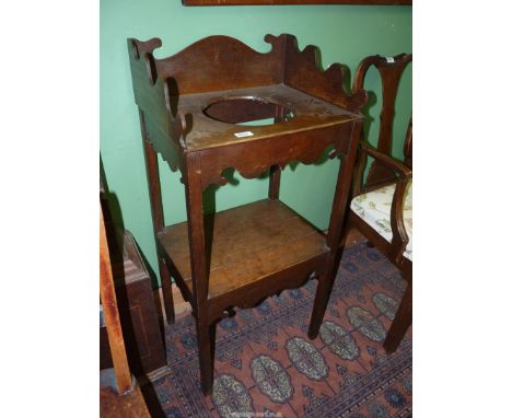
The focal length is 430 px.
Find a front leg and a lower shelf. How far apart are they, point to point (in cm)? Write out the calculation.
Front leg: at (199, 269), depth ≈ 108.4 cm
Lower shelf: at (246, 245), depth ≈ 133.0 cm
Gap in the image plane ≈ 12.0 cm
Depth gap = 133.0 - 108.4 = 24.6 cm
Straight-line distance = sqrt(gap in the image plane^2 + depth gap^2) = sqrt(12.0^2 + 24.6^2) = 27.4 cm
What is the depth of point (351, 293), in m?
1.818
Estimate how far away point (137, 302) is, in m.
1.231
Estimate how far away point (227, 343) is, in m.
1.556
